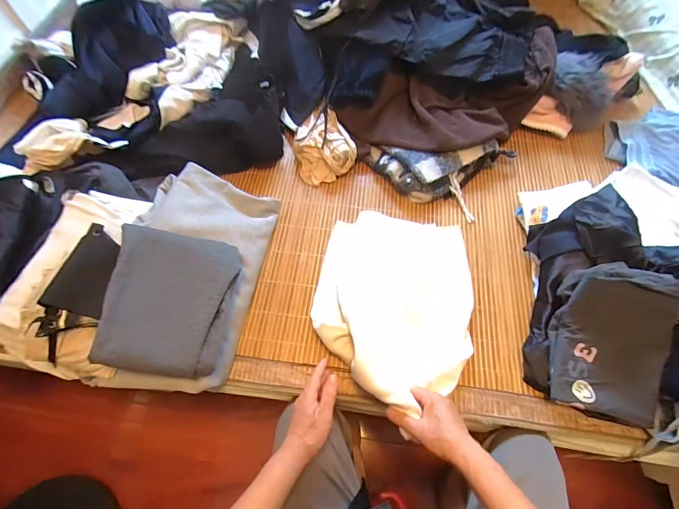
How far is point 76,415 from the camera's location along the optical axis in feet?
3.526

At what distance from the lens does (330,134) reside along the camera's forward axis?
78.2 centimetres

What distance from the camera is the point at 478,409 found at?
0.581 meters

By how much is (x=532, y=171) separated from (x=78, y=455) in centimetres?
155.8

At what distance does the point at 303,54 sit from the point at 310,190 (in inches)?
13.02

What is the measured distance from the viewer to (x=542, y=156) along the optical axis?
853 mm

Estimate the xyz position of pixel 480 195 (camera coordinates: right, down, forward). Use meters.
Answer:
(0.327, -0.137, 0.792)

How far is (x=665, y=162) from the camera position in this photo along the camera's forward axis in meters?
0.769

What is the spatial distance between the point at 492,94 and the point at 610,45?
302mm

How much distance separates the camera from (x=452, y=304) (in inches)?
25.33

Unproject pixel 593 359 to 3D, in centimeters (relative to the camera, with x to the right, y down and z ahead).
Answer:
(42.5, 17.6, 57.3)

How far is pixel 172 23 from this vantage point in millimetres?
857

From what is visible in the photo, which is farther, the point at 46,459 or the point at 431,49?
the point at 46,459

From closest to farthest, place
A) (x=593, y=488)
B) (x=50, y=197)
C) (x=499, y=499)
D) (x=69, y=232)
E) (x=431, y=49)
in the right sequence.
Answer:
(x=499, y=499) → (x=69, y=232) → (x=50, y=197) → (x=431, y=49) → (x=593, y=488)

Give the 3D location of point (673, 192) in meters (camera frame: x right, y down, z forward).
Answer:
(0.697, -0.130, 0.714)

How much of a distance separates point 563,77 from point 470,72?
21.6 cm

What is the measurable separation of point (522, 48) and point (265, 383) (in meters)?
0.945

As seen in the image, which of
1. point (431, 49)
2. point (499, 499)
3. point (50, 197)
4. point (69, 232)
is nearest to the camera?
point (499, 499)

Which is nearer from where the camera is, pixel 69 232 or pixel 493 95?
pixel 69 232

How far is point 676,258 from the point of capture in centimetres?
56.4

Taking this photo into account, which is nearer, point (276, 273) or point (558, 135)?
point (276, 273)

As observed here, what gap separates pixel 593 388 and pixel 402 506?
556mm

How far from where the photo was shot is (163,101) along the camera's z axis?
0.769 metres
